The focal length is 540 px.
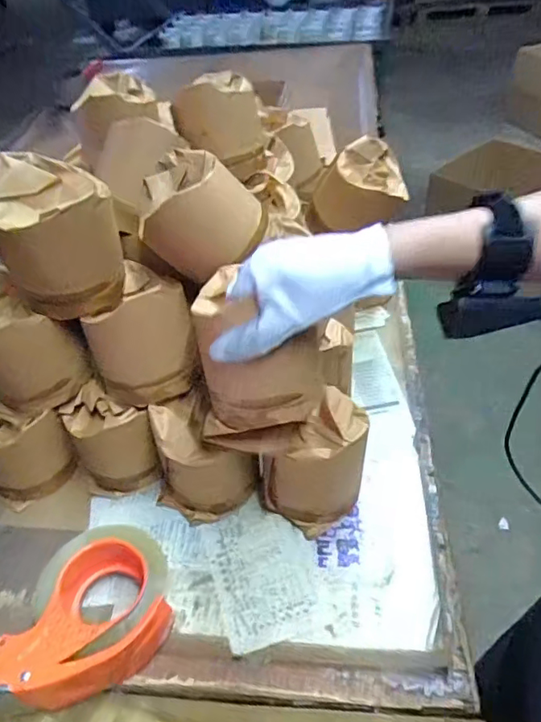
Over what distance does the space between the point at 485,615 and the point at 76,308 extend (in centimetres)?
124.6

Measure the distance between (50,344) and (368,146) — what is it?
469mm

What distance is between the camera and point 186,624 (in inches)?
19.42

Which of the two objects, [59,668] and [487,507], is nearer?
[59,668]

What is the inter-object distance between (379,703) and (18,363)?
0.429 meters

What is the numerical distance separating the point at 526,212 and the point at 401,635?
1.187 feet

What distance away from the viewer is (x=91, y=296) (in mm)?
484

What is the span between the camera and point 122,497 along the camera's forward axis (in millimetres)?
587

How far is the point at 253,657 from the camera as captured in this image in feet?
1.546

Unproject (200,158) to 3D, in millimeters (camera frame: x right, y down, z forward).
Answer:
(-65, -189, 499)

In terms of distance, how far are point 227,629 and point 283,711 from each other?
80 millimetres

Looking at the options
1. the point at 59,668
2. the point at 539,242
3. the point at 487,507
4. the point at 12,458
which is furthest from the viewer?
the point at 487,507

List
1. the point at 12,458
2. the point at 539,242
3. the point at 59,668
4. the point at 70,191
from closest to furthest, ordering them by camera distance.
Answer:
the point at 539,242
the point at 59,668
the point at 70,191
the point at 12,458

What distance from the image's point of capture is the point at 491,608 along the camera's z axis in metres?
1.312

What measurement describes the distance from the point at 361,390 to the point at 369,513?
16.9cm

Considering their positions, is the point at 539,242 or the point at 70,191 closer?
the point at 539,242

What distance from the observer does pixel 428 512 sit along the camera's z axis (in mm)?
558

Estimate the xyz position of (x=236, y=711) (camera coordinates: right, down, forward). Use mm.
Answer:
(-28, 286, 444)

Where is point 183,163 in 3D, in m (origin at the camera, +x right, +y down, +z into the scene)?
(-0.083, -0.188, 0.508)

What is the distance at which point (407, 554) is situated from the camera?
530 millimetres

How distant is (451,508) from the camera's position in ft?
4.837

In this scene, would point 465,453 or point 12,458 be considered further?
point 465,453

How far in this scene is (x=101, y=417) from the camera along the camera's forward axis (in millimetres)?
551
